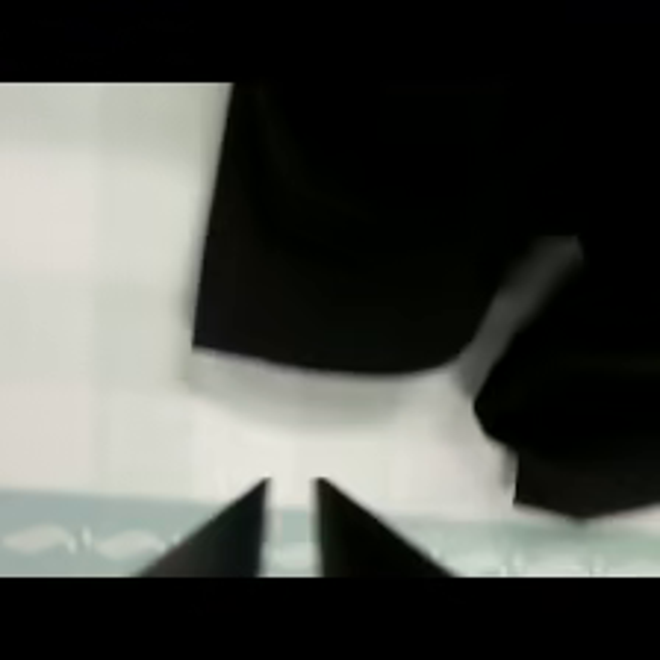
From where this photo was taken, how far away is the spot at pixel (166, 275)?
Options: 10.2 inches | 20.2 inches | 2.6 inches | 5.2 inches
10.2 inches
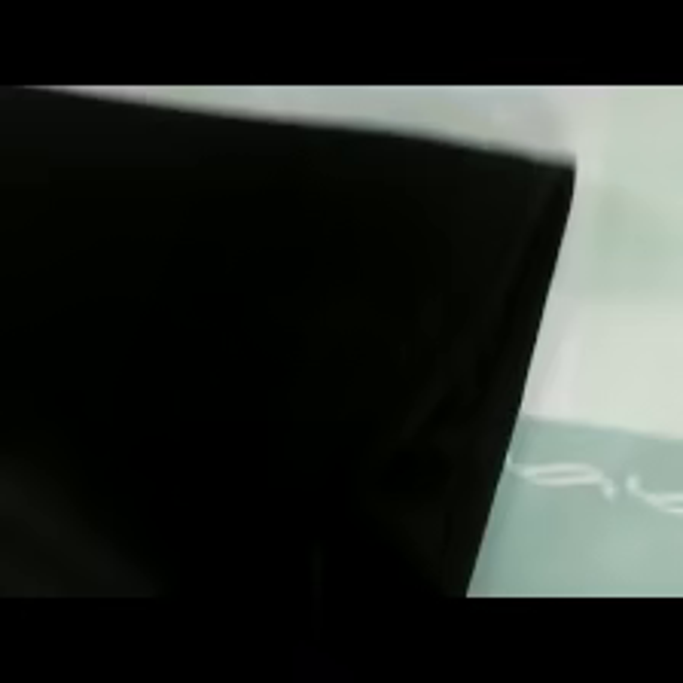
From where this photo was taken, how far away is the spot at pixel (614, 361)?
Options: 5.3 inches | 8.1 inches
8.1 inches
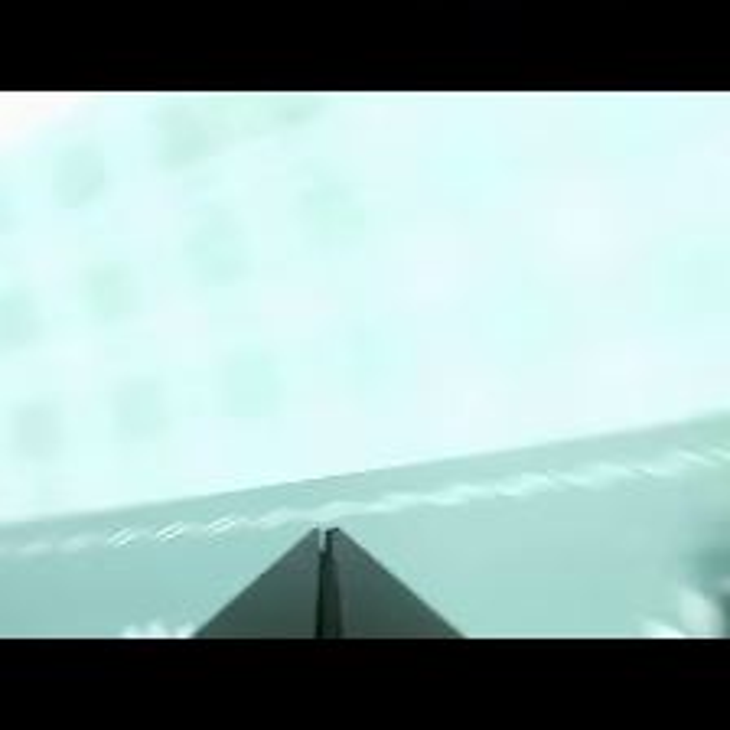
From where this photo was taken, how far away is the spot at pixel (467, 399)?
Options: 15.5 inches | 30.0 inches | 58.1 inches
15.5 inches
